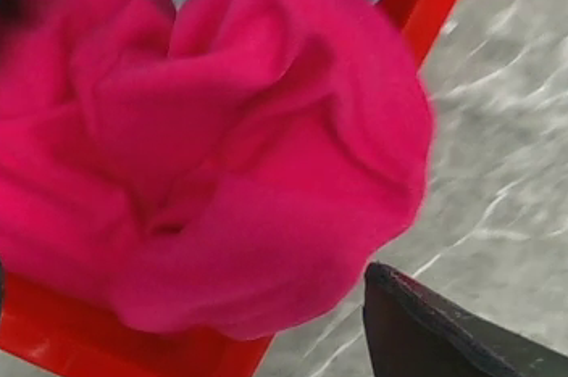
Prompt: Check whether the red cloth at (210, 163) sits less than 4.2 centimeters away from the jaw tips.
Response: No.

